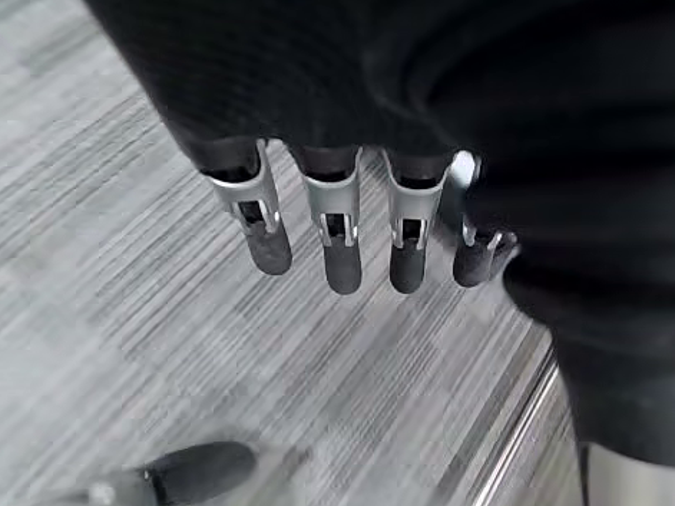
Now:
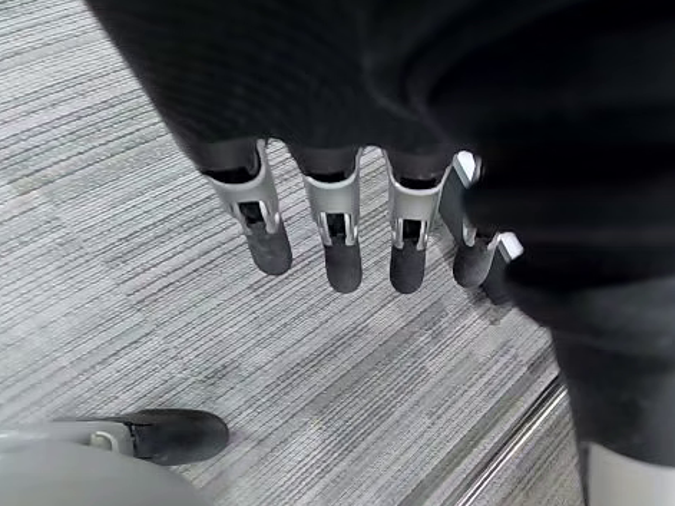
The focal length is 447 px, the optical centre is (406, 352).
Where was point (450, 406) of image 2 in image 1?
[466, 373]
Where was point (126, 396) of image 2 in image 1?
[145, 444]
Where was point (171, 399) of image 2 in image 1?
[188, 437]
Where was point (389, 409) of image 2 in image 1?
[405, 392]
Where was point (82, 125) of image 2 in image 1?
[26, 190]
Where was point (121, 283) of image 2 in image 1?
[108, 337]
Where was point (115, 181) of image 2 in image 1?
[74, 237]
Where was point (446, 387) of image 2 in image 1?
[457, 356]
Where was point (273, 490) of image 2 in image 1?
[312, 499]
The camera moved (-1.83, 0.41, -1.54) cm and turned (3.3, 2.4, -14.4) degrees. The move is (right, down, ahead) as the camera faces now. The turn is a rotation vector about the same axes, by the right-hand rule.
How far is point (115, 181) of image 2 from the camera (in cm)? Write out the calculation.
In image 1: (74, 237)
Lens distortion: small
With the camera's turn undone = (74, 237) rotated by (-3.3, -2.4, 14.4) degrees = (88, 179)
Disparity in x = 88 - 115 = -27 px
Pixels from centre = 88 - 406 = -318 px
Depth = (focal length * move right - pixels from centre * move ahead) / disparity = (447 * (-1.83) - (-318) * (-1.54)) / (-27) = (-818.01 - 489.72) / (-27) = -1307.73 / (-27) = 48.4 cm
